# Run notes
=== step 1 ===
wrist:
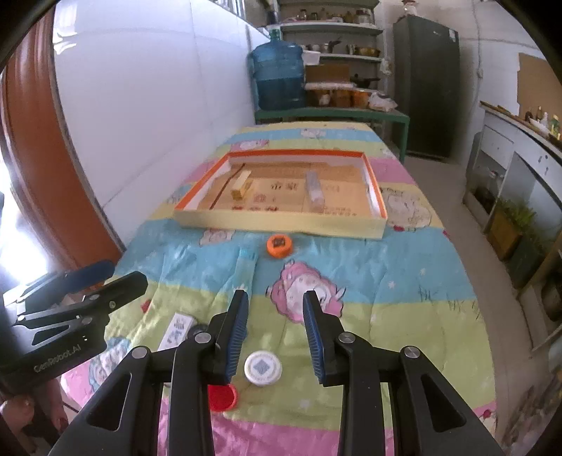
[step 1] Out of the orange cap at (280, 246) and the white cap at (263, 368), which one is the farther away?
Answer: orange cap
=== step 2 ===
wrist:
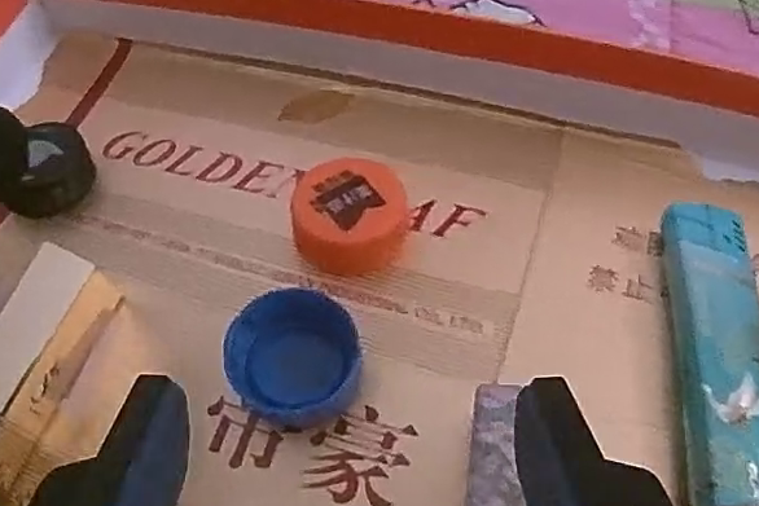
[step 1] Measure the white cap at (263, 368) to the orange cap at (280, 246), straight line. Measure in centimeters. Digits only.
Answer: 14.2
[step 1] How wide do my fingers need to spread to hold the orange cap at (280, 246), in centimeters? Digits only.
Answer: 3.1
